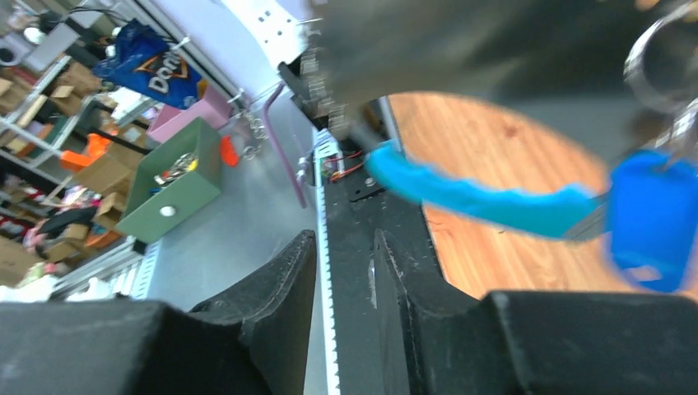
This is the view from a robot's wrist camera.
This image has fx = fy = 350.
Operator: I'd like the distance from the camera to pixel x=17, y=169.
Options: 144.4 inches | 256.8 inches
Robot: 144.4 inches
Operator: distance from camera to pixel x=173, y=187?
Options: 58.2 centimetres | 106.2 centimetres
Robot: 58.2 centimetres
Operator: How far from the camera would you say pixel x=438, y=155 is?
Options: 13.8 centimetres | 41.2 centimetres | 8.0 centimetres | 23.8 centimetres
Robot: 41.2 centimetres
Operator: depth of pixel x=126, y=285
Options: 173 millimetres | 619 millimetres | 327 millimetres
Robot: 619 millimetres
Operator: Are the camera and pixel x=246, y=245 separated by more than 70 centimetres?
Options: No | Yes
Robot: No
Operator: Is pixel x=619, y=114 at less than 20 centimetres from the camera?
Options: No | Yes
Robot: Yes
